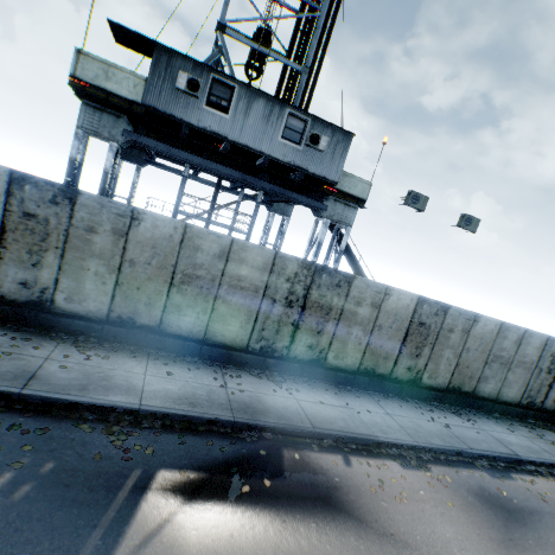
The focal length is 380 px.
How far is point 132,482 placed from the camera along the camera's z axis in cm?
552

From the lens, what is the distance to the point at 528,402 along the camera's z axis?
45.7 feet

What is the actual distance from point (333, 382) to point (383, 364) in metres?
1.78

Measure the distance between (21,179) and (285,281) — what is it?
6.42m

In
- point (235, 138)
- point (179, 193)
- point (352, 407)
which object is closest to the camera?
point (352, 407)

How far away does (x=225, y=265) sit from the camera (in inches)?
397

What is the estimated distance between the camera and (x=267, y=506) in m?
5.76

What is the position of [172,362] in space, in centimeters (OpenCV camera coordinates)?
(-263, 218, 967)

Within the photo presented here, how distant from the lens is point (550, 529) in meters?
7.35

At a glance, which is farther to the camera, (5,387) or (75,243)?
(75,243)

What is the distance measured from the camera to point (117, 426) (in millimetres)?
6746

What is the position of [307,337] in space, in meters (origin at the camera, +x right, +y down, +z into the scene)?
(0.92, 1.80, 11.07)

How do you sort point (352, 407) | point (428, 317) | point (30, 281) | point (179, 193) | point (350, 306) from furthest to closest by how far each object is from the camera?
point (179, 193) → point (428, 317) → point (350, 306) → point (352, 407) → point (30, 281)

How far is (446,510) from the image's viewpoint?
6987 millimetres

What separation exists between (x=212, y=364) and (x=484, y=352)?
946 cm

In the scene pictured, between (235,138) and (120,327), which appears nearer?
(120,327)

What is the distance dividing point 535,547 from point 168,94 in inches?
576

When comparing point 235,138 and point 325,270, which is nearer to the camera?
point 325,270

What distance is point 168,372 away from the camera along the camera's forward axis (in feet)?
29.3

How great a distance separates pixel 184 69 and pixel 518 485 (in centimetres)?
1499

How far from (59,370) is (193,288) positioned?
352 cm

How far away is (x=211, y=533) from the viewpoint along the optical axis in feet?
16.4

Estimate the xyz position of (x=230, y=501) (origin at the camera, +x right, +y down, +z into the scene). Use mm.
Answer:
(-711, 3453, 5672)
